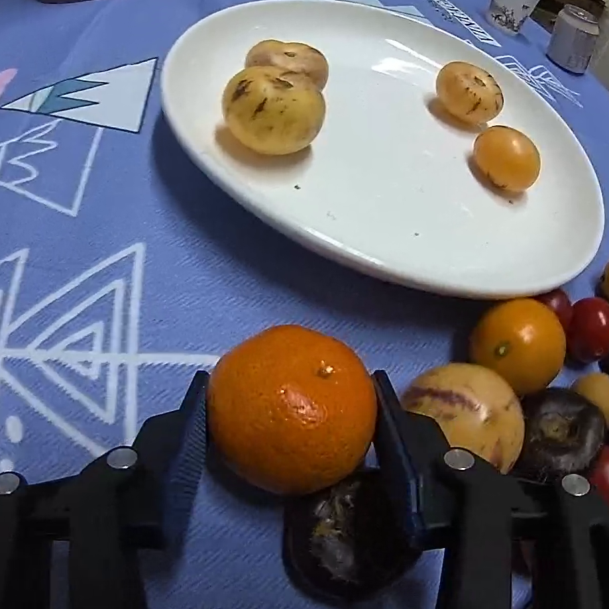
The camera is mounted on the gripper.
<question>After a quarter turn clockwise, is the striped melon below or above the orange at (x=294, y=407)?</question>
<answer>below</answer>
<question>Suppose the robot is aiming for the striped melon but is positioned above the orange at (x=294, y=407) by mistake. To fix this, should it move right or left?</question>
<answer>right</answer>
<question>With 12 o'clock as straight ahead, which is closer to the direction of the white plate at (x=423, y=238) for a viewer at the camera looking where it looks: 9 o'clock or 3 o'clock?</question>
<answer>3 o'clock</answer>
